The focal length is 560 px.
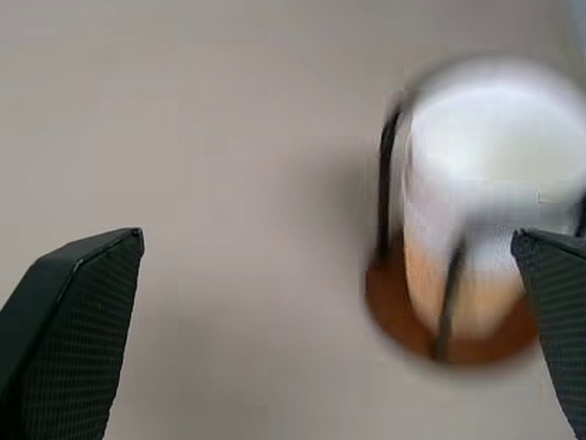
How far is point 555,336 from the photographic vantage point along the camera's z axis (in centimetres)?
9.4

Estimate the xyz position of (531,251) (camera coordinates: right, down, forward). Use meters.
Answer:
(0.043, 0.006, 0.103)

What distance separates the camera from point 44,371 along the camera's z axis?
0.063 m

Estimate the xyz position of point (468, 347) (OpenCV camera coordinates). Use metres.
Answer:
(0.093, 0.068, 0.303)

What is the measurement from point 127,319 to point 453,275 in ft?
0.617

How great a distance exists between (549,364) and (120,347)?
2.83 inches

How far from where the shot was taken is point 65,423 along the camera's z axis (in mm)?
69

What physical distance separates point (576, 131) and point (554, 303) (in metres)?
0.161

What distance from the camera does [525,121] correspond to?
238 mm

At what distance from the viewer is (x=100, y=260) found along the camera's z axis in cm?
8.1

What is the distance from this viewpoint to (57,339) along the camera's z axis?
66mm

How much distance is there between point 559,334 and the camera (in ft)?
0.302

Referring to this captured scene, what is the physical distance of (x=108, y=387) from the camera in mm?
84

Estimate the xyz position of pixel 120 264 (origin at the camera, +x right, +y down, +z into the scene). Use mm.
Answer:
(-29, 7, 91)

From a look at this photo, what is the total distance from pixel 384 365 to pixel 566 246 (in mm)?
223

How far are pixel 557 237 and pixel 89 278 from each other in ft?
0.253

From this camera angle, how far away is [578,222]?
0.236m
